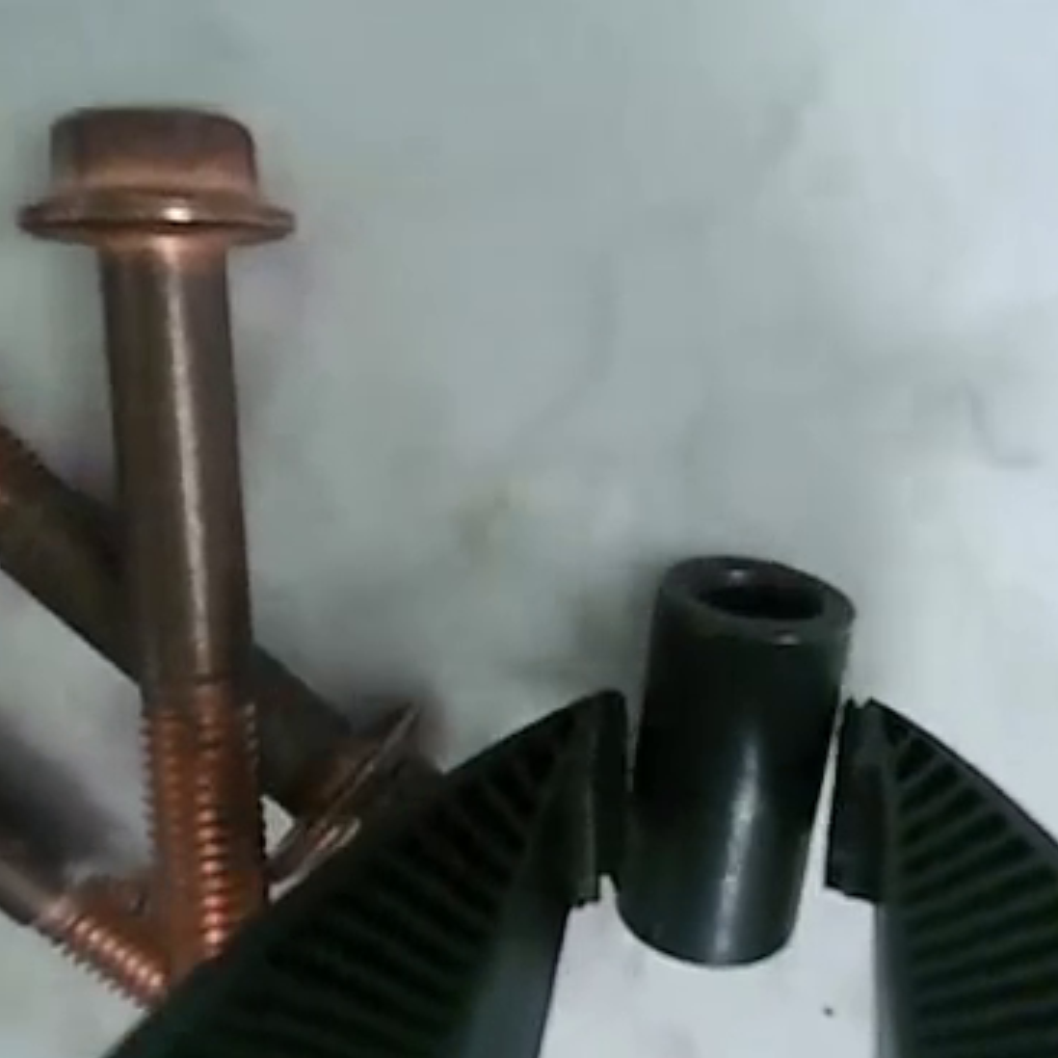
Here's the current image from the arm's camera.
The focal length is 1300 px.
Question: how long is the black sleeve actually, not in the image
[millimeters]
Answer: 40mm

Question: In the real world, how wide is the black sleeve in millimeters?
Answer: 18mm

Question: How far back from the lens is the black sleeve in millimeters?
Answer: 119mm

